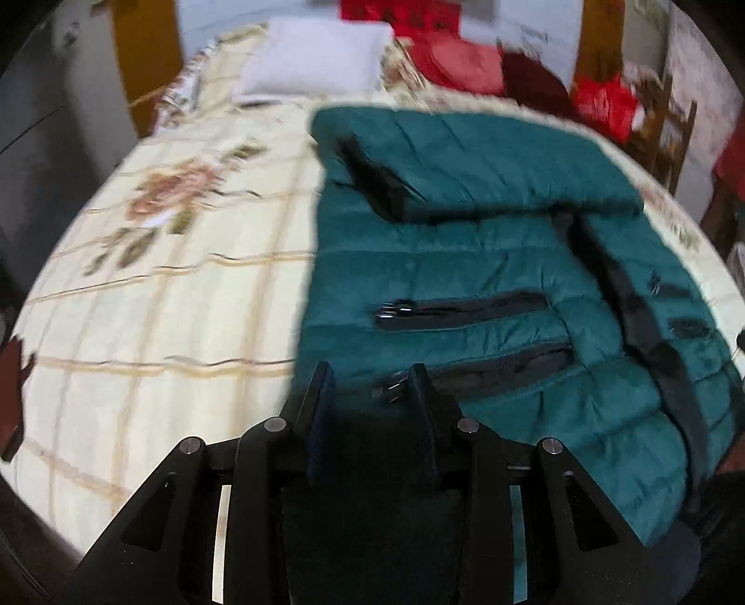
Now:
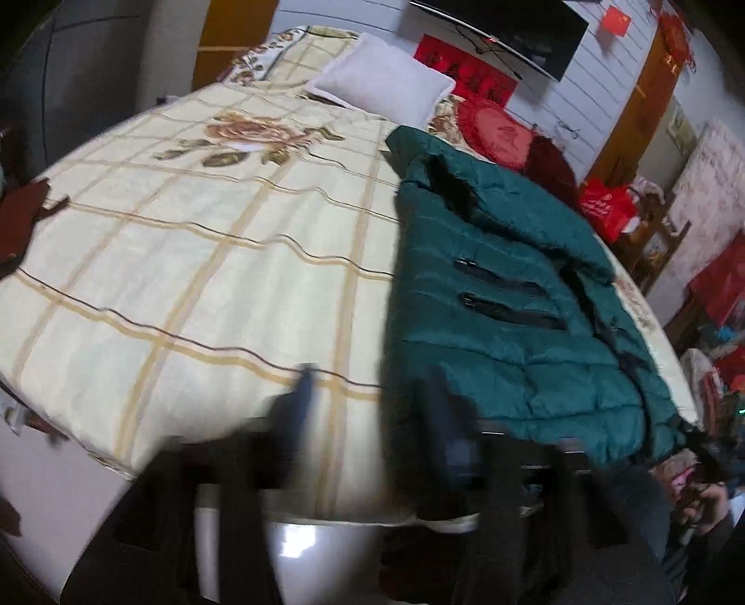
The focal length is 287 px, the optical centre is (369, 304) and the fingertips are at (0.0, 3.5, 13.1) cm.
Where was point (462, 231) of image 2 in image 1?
[392, 244]
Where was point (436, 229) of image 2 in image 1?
[347, 264]
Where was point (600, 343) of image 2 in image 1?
[634, 363]
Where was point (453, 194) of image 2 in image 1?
[375, 187]
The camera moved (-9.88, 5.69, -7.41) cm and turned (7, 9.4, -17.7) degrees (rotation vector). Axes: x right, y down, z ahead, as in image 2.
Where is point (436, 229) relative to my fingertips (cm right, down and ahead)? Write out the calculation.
Match in image 1: (347, 264)
Lens distortion: small
Corrected for the turn = (347, 264) rotated by (-7, -9.4, 17.7) degrees = (308, 286)
Parallax in x = 308 - 436 = -128 px
Pixels from centre = 308 - 369 = -61 px
Depth = (focal length * move right - pixels from centre * move ahead) / parallax = (287 * (-9.88) - (-61) * (-7.41)) / (-128) = (-2835.56 - 452.01) / (-128) = -3287.57 / (-128) = 25.7 cm
Right of the camera ≈ 6.4 cm
Down from the camera ≈ -7.0 cm
Offset = (right, down, depth) - fingertips = (6.4, -7.0, 25.7) - (0.0, 3.5, 13.1) = (6.4, -10.5, 12.6) cm
Between the fingers? no
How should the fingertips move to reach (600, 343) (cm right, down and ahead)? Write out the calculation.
Match in image 1: (634, 363)
Lens distortion: too large to triangulate
Depth ≈ 20.1 cm
Right of the camera ≈ 21.6 cm
Down from the camera ≈ 3.6 cm
Offset = (right, down, depth) - fingertips = (21.6, 3.6, 20.1) - (0.0, 3.5, 13.1) = (21.6, 0.1, 7.0) cm
Between the fingers? no
